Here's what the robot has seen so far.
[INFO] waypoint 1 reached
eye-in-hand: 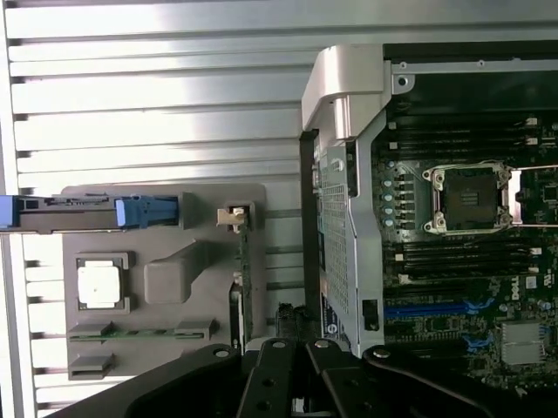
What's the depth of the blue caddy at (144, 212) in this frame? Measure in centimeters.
24.2
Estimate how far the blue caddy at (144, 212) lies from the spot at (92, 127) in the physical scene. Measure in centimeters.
19.4
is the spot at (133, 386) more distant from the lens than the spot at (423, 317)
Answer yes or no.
No.
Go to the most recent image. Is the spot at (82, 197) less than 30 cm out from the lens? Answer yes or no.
Yes.
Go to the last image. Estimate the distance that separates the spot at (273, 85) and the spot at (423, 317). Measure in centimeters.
30.2
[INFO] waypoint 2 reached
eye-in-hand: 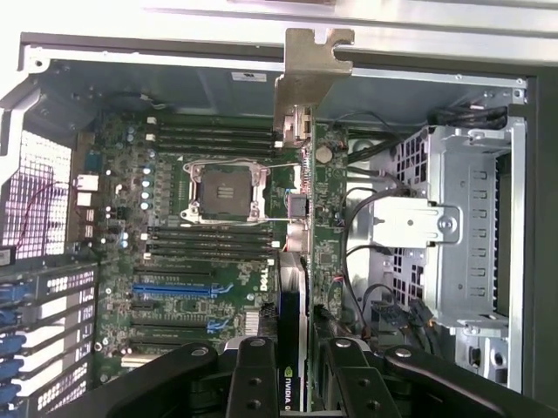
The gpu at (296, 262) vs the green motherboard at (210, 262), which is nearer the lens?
gpu
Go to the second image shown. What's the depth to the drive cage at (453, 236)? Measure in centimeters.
33.1
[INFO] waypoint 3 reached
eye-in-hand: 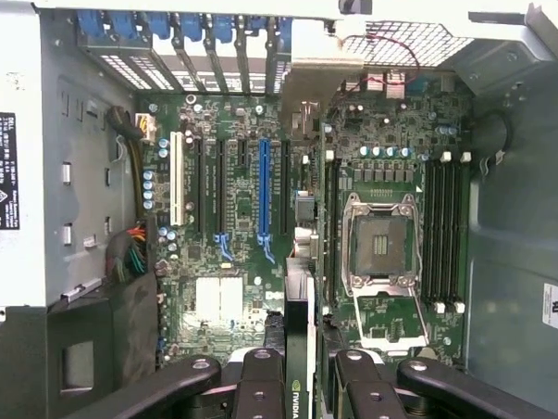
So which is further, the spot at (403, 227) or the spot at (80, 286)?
spot at (403, 227)
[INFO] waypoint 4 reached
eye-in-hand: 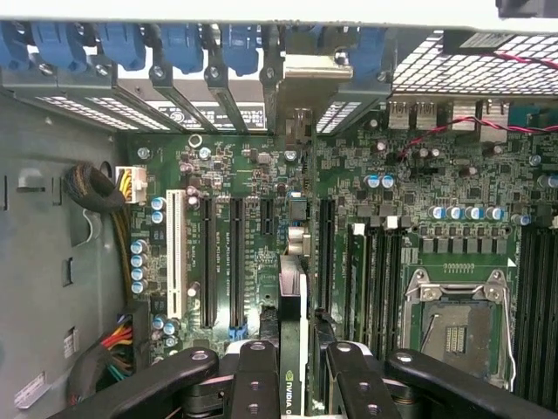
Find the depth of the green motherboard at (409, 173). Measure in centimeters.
23.6
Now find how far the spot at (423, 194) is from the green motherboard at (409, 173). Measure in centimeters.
1.8
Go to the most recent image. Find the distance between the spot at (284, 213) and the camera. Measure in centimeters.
23.7
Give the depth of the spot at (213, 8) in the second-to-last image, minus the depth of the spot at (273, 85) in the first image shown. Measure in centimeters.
-17.6
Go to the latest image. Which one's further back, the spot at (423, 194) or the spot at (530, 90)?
spot at (423, 194)
